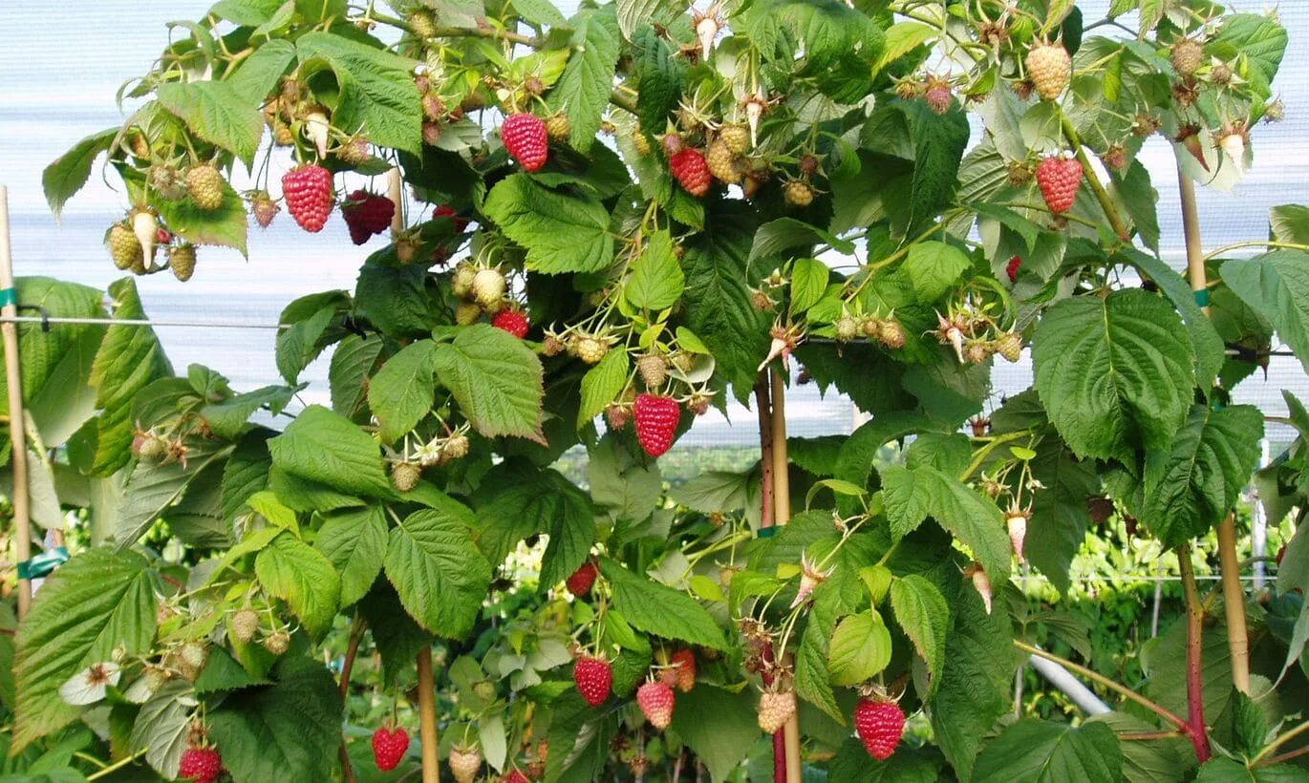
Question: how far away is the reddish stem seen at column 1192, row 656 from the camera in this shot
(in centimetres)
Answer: The depth is 109.3 centimetres.

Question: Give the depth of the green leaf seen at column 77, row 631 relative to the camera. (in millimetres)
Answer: Depth: 1019 millimetres.

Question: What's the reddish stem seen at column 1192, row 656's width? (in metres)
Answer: Looks like 0.007 metres.

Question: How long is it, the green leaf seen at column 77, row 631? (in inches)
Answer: Around 4.8 inches, longest side.

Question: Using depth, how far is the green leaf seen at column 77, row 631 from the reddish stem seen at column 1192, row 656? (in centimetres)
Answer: They're about 61.1 centimetres apart.

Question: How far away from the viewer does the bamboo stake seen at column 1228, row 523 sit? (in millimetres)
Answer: Approximately 1079 millimetres.

